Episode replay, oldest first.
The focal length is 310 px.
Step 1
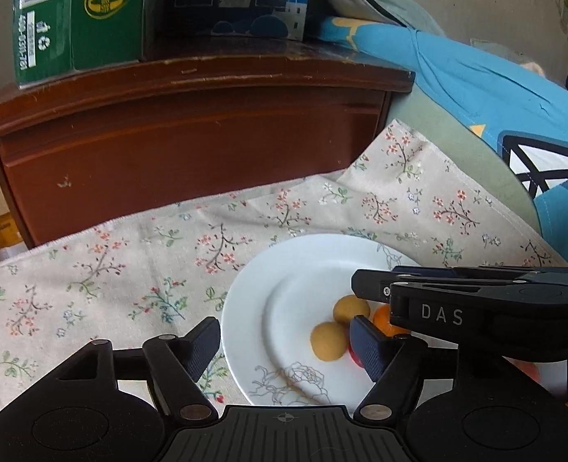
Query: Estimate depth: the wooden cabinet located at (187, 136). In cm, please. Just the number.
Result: 27.6
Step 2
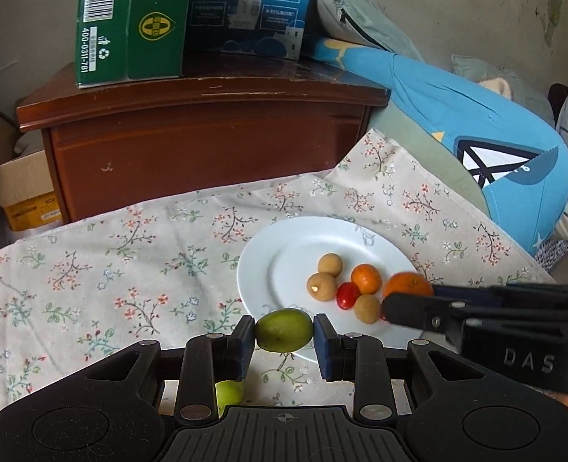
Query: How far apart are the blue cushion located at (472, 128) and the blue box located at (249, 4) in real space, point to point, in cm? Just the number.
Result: 43.3
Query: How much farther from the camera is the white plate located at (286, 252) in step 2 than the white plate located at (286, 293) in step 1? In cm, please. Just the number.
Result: 8.8
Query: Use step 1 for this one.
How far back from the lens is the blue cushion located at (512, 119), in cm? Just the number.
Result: 23.1
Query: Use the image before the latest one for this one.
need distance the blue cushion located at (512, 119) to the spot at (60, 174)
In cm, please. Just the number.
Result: 43.9
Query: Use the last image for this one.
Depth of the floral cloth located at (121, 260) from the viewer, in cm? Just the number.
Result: 30.0
